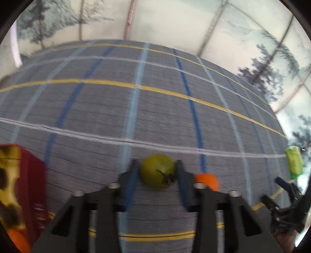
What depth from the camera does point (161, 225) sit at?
0.099 meters

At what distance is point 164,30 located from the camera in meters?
0.525

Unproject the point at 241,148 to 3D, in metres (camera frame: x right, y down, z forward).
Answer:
(0.167, 0.032, 0.189)

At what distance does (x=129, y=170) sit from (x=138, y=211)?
0.161 feet

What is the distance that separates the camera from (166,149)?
150mm

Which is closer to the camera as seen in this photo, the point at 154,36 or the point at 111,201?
the point at 111,201

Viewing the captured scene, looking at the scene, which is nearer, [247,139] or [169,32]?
[247,139]

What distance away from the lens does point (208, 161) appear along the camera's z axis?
15.6 centimetres

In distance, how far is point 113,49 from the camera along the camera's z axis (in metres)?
0.273

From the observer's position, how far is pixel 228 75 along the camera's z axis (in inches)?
15.64

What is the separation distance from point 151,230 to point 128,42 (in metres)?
0.491

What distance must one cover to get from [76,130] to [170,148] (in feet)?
0.417

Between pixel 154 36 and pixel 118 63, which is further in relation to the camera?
pixel 154 36

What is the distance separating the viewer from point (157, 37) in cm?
56.7

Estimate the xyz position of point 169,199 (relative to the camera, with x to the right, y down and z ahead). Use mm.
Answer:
(15, 75, 118)

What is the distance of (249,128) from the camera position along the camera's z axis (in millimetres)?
235

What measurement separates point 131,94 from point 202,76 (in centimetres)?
23.0

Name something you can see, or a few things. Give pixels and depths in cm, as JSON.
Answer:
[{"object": "green tomato", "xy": [158, 171], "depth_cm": 10.3}, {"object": "orange", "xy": [208, 180], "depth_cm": 10.9}]
